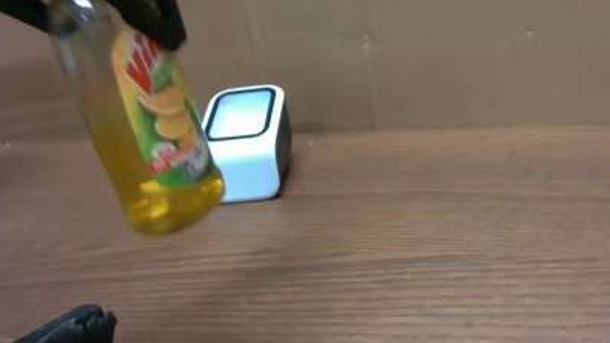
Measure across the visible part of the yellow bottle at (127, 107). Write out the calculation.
True span ≈ 5.3 cm
Endpoints: (87, 123), (187, 84)
Span in the image = √((187 - 87)² + (123 - 84)²) = 107 px
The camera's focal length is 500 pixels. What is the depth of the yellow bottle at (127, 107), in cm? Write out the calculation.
Depth = focal length · true span / span in the image = 500 · 5.3 / 107 = 24.8 cm
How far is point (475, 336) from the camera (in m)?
0.33
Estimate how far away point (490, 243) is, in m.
0.41
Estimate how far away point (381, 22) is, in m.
0.60
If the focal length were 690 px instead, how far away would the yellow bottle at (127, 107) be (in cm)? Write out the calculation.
Depth = focal length · true span / span in the image = 690 · 5.3 / 107 = 34.2 cm
